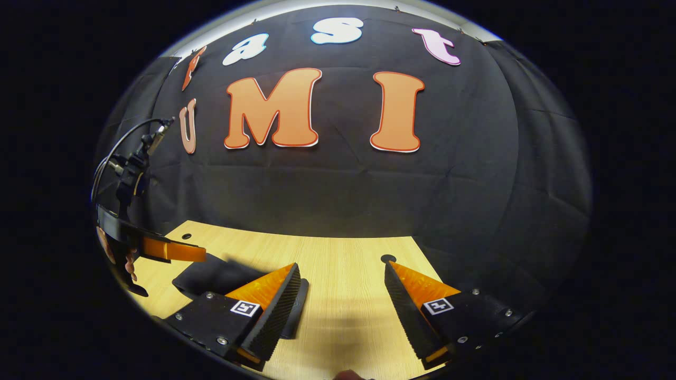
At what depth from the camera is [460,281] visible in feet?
1.703

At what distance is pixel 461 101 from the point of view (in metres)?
0.377

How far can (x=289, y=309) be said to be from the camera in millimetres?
98

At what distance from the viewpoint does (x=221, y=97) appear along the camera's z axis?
1.399ft

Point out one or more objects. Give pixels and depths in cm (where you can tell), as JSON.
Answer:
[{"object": "jeans", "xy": [216, 274]}, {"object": "black cloth wall", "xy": [343, 179], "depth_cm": 52.8}, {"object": "table", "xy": [343, 306], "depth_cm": 32.3}]

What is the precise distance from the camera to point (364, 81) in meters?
0.397

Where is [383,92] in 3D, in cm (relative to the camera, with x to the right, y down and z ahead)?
(13.2, -34.3, 40.5)

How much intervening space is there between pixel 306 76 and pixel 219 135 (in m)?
0.399

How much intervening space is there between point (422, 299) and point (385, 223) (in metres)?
0.518

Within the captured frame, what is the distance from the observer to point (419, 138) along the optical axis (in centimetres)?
45.3

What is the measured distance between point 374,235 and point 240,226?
1.870 feet

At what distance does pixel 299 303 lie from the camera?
1.051 ft

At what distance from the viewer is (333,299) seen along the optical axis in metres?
0.345

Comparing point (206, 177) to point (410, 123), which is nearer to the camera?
point (410, 123)

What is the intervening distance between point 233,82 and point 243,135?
0.865ft

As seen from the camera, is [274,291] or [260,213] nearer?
[274,291]

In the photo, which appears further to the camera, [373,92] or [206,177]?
[206,177]

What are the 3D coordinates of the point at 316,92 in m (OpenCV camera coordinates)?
(-0.068, -0.347, 0.420)
